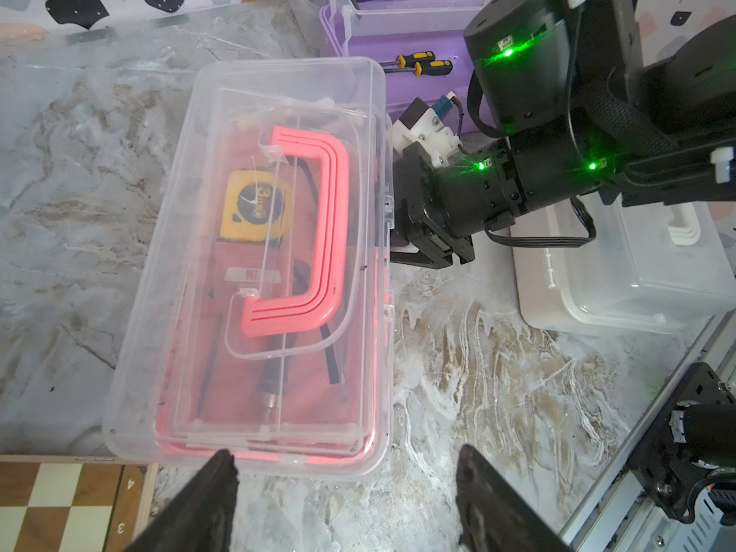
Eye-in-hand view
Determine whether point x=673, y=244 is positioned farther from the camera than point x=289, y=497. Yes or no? yes
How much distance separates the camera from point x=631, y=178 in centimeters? 18.7
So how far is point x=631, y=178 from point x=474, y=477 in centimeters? 18.9
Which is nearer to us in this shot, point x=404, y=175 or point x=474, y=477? point x=474, y=477
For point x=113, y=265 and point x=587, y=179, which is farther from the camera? point x=113, y=265
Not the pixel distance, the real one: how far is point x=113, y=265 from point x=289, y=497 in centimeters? 25.5
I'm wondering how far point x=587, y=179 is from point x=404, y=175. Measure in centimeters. 11.3
